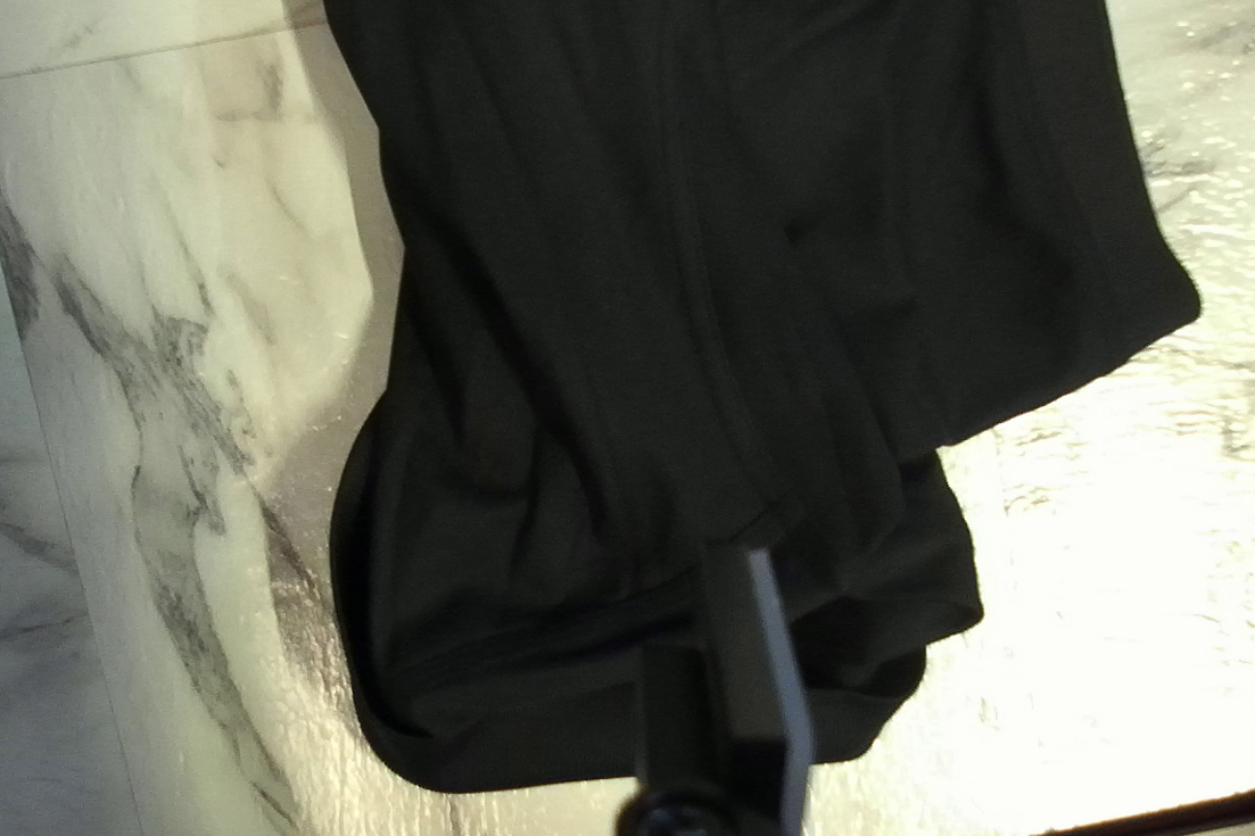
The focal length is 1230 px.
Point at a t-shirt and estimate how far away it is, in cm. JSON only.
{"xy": [766, 190], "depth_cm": 38.1}
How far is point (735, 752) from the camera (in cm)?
10.8
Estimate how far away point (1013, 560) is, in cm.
42.1
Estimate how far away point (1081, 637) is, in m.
0.426
